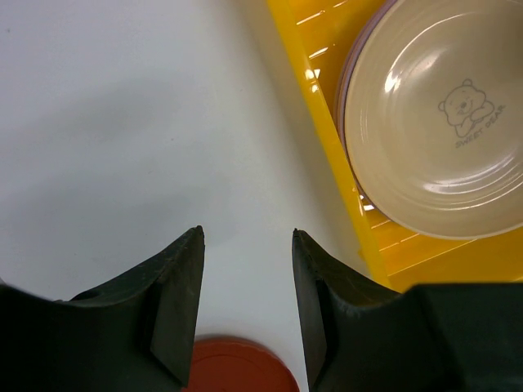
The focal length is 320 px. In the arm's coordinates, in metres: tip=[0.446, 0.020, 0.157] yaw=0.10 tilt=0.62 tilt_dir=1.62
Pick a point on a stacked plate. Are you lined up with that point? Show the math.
Stacked plate: at (440, 122)
Spot straight below the gripper: (250, 178)
Gap right in the picture ≈ 0.159 m
Gap up in the picture ≈ 0.047 m
Picture right, in the arm's axes = (cos(yaw), sin(yaw)) = (cos(0.10), sin(0.10)) = (0.995, 0.100)
Picture up, in the arm's axes = (-sin(yaw), cos(yaw)) = (-0.100, 0.995)
Move = gap right × picture right + gap up × picture up = 0.159 × (0.995, 0.100) + 0.047 × (-0.100, 0.995) = (0.154, 0.063) m
Target = tip + move = (0.446, 0.020) + (0.154, 0.063) = (0.600, 0.083) m
Length of the move = √(0.154² + 0.063²) = 0.166 m
Lined up (within 0.02 m)? 0.166 ≥ 0.02, so no
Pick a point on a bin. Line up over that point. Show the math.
Bin: at (326, 138)
Spot straight below the gripper: (250, 178)
Gap right in the picture ≈ 0.053 m
Gap up in the picture ≈ 0.038 m
Picture right, in the arm's axes = (cos(yaw), sin(yaw)) = (cos(0.10), sin(0.10)) = (0.995, 0.100)
Picture up, in the arm's axes = (-sin(yaw), cos(yaw)) = (-0.100, 0.995)
Move = gap right × picture right + gap up × picture up = 0.053 × (0.995, 0.100) + 0.038 × (-0.100, 0.995) = (0.049, 0.043) m
Target = tip + move = (0.446, 0.020) + (0.049, 0.043) = (0.495, 0.063) m
Length of the move = √(0.049² + 0.043²) = 0.065 m
Already lined up (within 0.02 m)? 0.065 ≥ 0.02, so no
